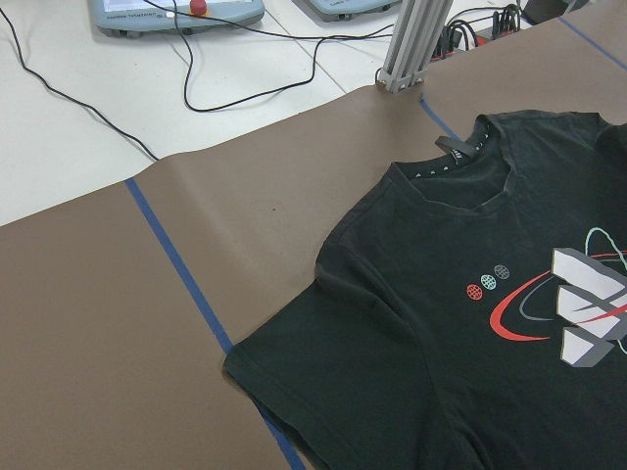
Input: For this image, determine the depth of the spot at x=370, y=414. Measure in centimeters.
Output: 40.6
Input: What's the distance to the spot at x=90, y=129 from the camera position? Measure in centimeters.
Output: 68.0
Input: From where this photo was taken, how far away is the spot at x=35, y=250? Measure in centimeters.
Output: 45.1
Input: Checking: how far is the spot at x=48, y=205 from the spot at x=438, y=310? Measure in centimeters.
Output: 50.8
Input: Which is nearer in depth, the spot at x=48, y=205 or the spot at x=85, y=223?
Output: spot at x=85, y=223
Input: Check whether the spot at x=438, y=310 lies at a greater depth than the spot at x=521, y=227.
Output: No
